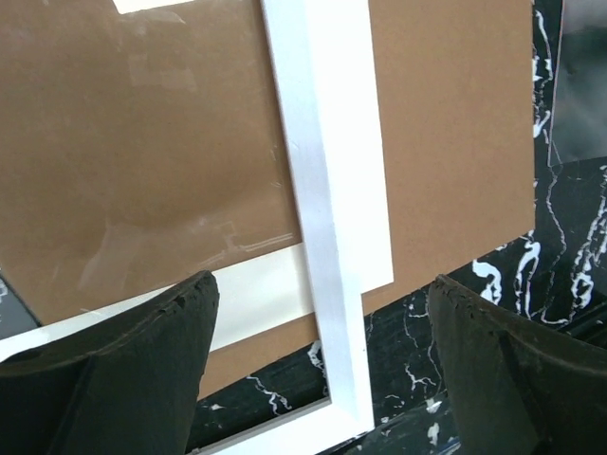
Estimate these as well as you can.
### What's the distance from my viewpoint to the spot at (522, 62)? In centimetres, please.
about 23.8 cm

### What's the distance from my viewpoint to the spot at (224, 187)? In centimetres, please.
about 20.7 cm

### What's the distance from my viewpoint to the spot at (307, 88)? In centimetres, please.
about 19.4 cm

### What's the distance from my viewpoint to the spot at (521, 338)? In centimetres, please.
about 8.3 cm

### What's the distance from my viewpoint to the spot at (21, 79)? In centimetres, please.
about 16.6 cm

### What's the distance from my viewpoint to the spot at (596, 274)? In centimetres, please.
about 35.0 cm

